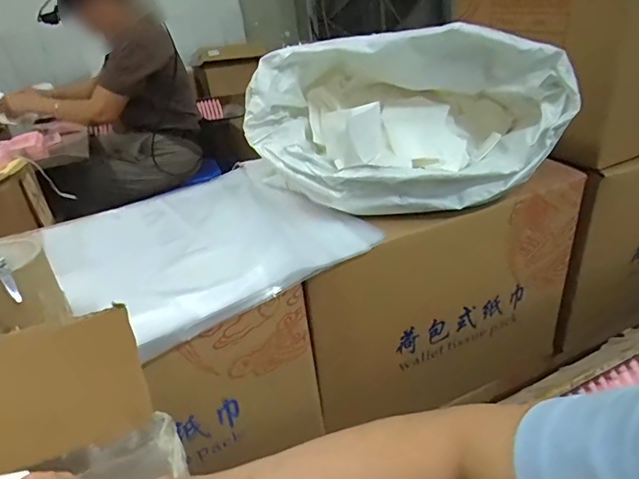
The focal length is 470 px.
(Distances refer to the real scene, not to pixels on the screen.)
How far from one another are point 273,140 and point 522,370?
0.722 metres

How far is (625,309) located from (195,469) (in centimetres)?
98.7

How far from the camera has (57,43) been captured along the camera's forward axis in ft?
6.899

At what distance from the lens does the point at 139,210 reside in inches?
31.37

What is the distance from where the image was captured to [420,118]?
707 millimetres

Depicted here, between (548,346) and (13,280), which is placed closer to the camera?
(13,280)

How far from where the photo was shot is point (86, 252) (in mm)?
711

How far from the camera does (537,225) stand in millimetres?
755

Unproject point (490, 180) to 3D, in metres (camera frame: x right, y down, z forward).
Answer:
(0.228, -0.078, 0.625)

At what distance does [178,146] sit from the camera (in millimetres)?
1668

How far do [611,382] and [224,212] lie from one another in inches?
21.64

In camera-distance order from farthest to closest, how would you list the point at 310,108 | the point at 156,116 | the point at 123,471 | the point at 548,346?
the point at 156,116, the point at 548,346, the point at 310,108, the point at 123,471

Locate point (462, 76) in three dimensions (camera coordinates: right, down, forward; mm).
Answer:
(213, -243, 697)

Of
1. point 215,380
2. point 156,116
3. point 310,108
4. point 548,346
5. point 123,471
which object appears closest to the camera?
point 123,471

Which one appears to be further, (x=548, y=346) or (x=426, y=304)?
(x=548, y=346)

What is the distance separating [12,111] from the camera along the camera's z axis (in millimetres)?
1508

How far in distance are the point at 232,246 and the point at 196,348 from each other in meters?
0.142

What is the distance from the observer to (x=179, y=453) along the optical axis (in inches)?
17.37

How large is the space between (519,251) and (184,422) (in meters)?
0.570

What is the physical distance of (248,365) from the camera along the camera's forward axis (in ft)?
1.999

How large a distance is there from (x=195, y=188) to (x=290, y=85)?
307mm

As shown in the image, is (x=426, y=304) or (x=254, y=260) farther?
(x=426, y=304)

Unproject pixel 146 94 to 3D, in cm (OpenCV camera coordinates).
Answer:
(-57.1, -47.7, 154.4)
